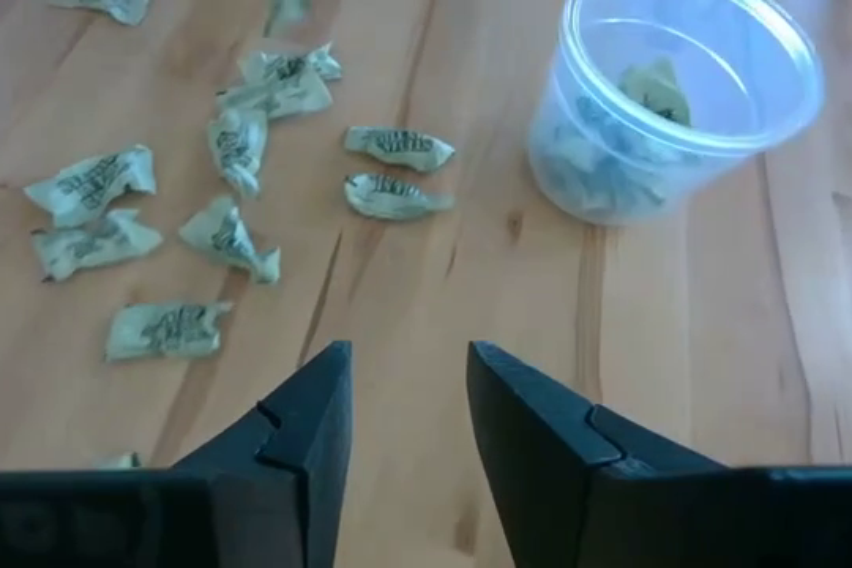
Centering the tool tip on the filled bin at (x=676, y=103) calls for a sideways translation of 12.9 cm to the right.
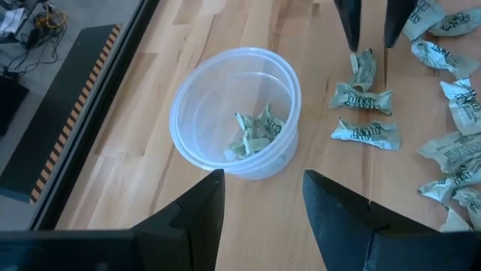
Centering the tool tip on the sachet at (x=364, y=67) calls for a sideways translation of 11.0 cm to the right.
